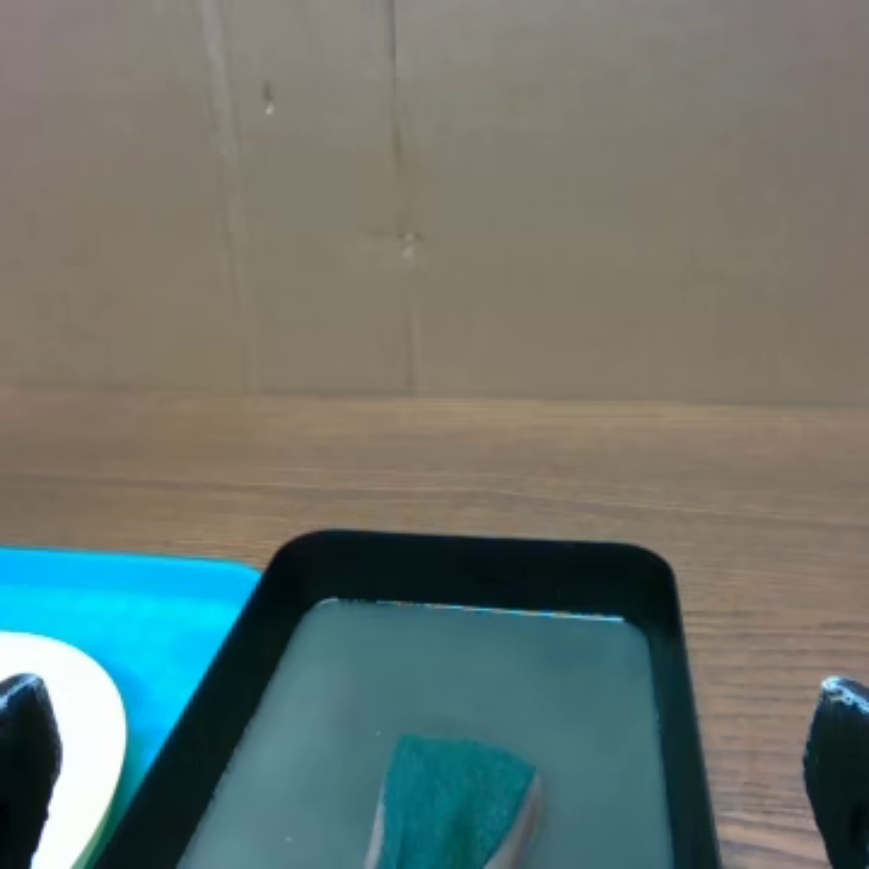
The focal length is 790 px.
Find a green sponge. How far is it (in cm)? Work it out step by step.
Pixel: (459, 807)
Opposite edges: (380, 802), (539, 802)
Apparent span = 539 - 380 = 159 px
True span ≈ 5.4 cm
Depth = focal length × true span / apparent span = 790 × 5.4 / 159 = 26.8 cm
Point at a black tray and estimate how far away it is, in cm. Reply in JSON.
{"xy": [459, 570], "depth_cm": 38.6}
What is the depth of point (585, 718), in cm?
32.4
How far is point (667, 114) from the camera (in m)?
0.531
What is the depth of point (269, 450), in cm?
57.7
